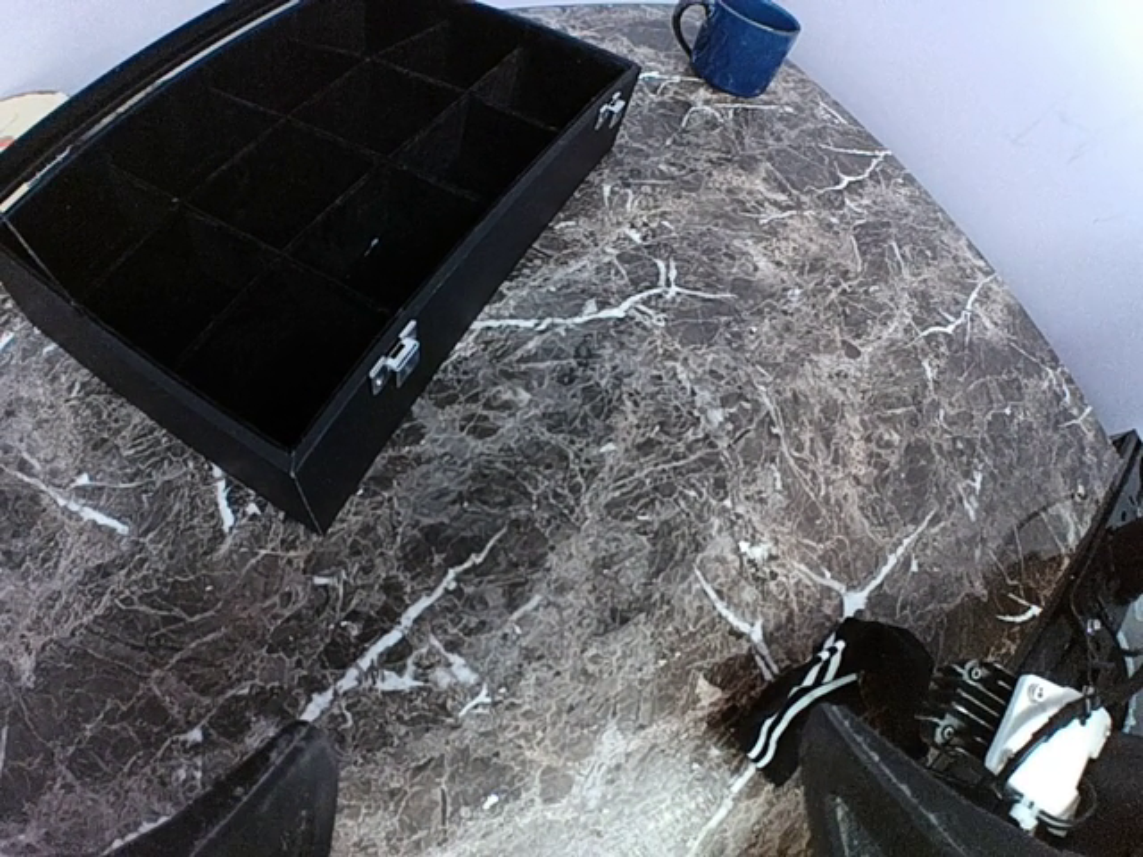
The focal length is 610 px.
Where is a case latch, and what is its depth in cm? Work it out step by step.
Location: (399, 365)
Edges: (374, 393), (417, 338)
Apparent size = √((417 - 374)² + (393 - 338)²) = 70 px
Physical size ≈ 2.7 cm
Distance = focal length × physical size / apparent size = 610 × 2.7 / 70 = 23.5 cm
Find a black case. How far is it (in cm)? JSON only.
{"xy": [256, 191], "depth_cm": 30.4}
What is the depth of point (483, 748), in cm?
23.9
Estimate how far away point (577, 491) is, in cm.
30.3
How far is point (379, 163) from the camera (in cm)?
30.0
